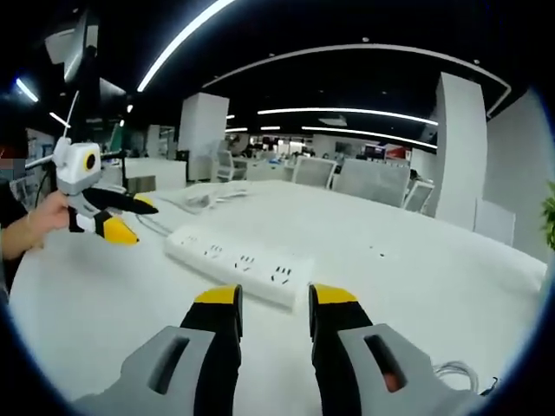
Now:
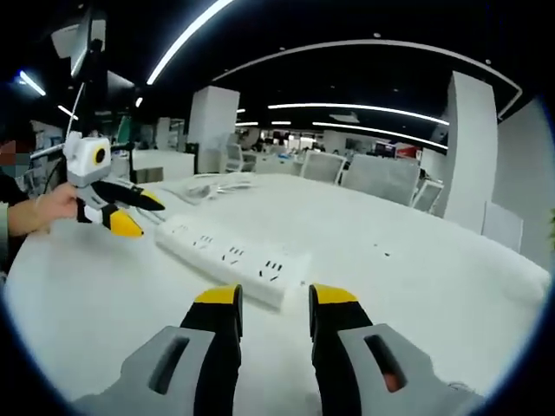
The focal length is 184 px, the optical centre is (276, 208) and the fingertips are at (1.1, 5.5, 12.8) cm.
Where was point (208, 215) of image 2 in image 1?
[209, 224]
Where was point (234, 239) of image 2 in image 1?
[240, 247]
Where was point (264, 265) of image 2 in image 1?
[275, 270]
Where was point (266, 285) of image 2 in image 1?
[278, 288]
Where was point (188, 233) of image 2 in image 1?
[197, 243]
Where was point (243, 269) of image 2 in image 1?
[255, 275]
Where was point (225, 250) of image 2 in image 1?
[236, 258]
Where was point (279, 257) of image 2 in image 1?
[287, 263]
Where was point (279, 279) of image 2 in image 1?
[289, 282]
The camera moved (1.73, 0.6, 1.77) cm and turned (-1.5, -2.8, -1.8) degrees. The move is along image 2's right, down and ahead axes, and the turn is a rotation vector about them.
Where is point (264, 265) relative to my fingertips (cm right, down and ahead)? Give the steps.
Match in image 1: (275, 270)
Lens distortion: small
Without the rotation = (275, 270) rotated by (1.5, 2.8, 1.8) degrees = (282, 265)
Shift in x = 282 - 264 = 18 px
Pixels from centre = 282 - 276 = 6 px
Depth = (focal length · move right - pixels from centre · move ahead) / shift = (184 · 1.73 - 6 · 1.77) / 18 = (318.32 - 10.62) / 18 = 307.7 / 18 = 17.1 cm
Right of the camera ≈ -1.1 cm
Down from the camera ≈ 5.6 cm
From the fingertips = (right, down, depth) - fingertips = (-1.1, 5.6, 17.1) - (1.1, 5.5, 12.8) = (-2.2, 0.1, 4.3) cm
Would closing now pinch that exact spot? no
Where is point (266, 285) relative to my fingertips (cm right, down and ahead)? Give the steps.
Match in image 1: (278, 288)
Lens distortion: small
Without the rotation = (278, 288) rotated by (1.5, 2.8, 1.8) degrees = (285, 283)
Shift in x = 285 - 266 = 19 px
Pixels from centre = 285 - 276 = 9 px
Depth = (focal length · move right - pixels from centre · move ahead) / shift = (184 · 1.73 - 9 · 1.77) / 19 = (318.32 - 15.93) / 19 = 302.39 / 19 = 15.9 cm
Right of the camera ≈ -0.9 cm
Down from the camera ≈ 7.2 cm
From the fingertips = (right, down, depth) - fingertips = (-0.9, 7.2, 15.9) - (1.1, 5.5, 12.8) = (-2.0, 1.7, 3.1) cm
Would closing now pinch that exact spot? no
